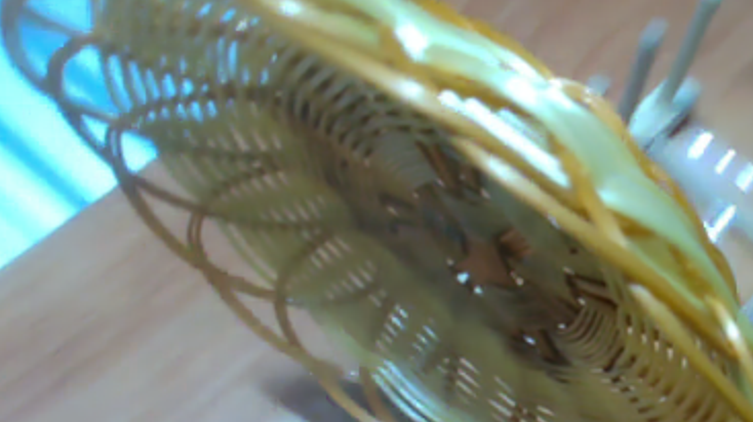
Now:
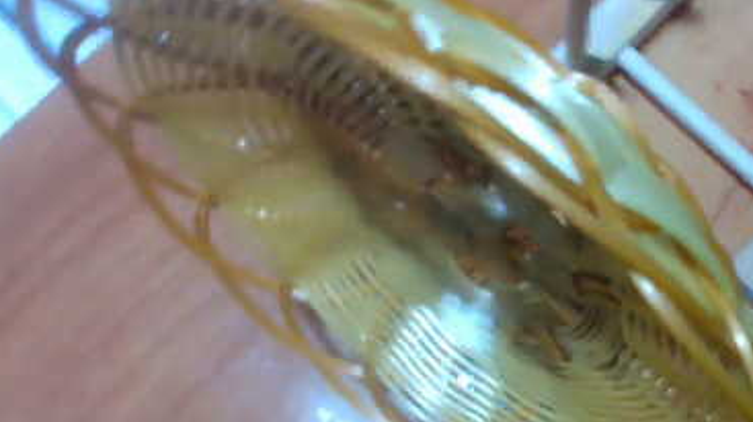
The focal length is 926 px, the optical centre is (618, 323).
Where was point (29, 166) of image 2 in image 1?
out of view
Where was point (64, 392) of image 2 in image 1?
out of view
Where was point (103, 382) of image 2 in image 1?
out of view
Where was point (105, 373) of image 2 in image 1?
out of view
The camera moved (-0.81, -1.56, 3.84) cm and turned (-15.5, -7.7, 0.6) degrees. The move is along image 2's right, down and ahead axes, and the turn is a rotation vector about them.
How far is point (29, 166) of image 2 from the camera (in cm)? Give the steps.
Same point in image 1: out of view, so can't triangulate
Depth by eye: about 37.0 cm
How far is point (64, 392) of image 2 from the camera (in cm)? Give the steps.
Same point in image 1: out of view, so can't triangulate
Depth by eye: about 36.0 cm
